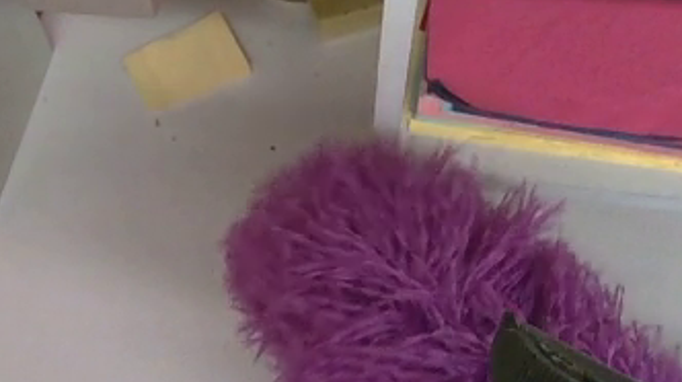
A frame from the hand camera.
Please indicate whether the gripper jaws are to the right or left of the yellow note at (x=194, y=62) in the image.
Right.
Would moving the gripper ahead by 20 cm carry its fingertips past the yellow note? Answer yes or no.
No.
